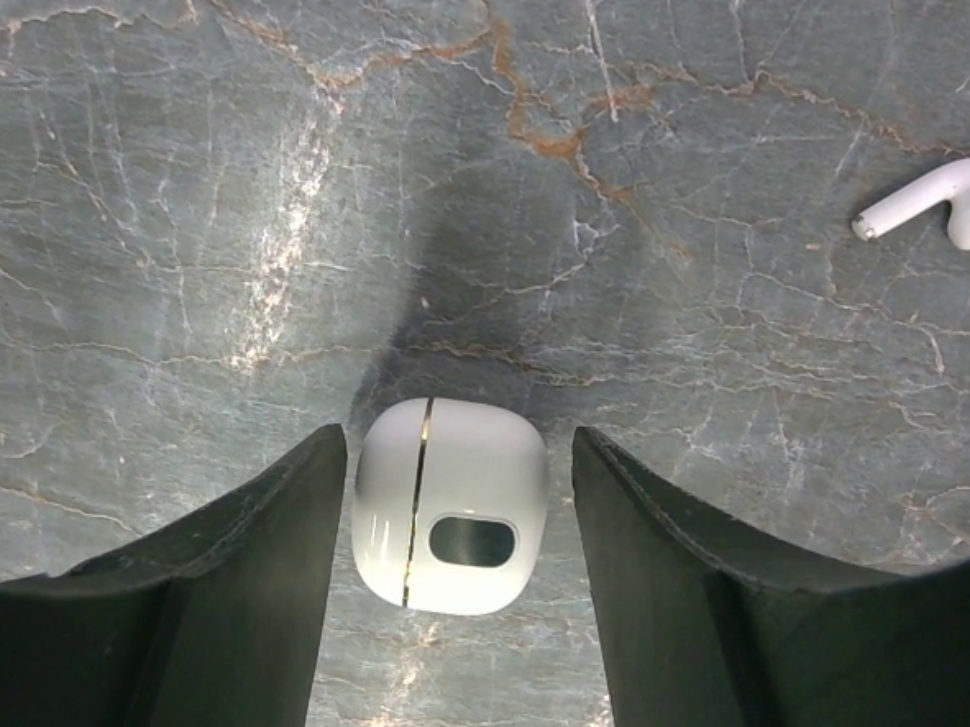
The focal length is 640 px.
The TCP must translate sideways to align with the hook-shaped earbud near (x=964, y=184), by 0.102 m right.
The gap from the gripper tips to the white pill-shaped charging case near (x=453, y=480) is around 0.014 m.
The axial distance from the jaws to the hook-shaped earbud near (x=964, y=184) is 0.026 m.
